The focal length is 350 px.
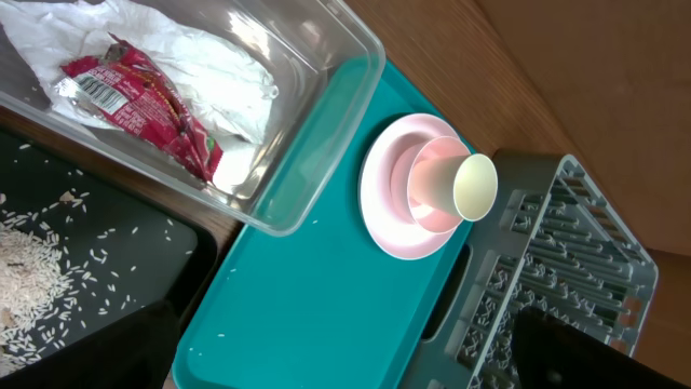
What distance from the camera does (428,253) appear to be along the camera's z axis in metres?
0.469

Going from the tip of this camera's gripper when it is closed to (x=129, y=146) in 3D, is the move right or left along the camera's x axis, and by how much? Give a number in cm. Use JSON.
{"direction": "left", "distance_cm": 17.0}

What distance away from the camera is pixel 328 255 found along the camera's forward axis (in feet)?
1.351

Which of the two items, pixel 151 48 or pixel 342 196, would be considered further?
pixel 342 196

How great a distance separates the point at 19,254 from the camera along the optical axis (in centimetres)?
26.6

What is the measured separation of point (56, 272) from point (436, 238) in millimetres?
412

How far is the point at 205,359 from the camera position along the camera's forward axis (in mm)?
350

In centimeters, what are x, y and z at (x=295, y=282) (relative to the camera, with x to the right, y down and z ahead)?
(-5.8, 9.7, 39.3)

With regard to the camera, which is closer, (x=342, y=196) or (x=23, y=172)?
(x=23, y=172)

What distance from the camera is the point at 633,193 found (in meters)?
0.728

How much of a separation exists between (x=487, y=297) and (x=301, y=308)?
248mm

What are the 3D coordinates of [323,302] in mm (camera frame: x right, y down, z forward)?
(-28, 126, 415)

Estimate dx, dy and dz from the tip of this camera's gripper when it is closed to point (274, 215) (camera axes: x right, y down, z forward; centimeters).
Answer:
(-6.4, -1.6, 21.8)

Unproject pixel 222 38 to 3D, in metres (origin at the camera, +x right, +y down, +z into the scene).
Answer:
(-0.107, -0.135, 0.299)

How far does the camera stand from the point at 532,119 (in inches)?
23.66

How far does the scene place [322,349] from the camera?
423mm

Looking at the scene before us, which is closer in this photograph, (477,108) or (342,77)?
(342,77)

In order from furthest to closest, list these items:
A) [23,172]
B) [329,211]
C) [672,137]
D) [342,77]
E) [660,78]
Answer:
1. [672,137]
2. [660,78]
3. [329,211]
4. [342,77]
5. [23,172]

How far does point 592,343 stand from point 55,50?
328 mm

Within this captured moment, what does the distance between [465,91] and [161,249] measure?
0.437 m

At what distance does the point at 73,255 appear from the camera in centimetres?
28.4

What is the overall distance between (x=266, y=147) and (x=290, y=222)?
0.109 metres

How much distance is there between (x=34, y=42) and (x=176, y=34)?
90 millimetres

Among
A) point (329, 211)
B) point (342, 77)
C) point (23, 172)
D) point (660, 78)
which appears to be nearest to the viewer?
point (23, 172)

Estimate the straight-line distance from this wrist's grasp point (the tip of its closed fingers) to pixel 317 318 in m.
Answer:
0.339

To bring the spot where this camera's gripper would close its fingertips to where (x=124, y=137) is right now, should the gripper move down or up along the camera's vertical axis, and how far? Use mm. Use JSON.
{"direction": "up", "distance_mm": 78}

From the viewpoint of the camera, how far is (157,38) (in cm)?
26.6
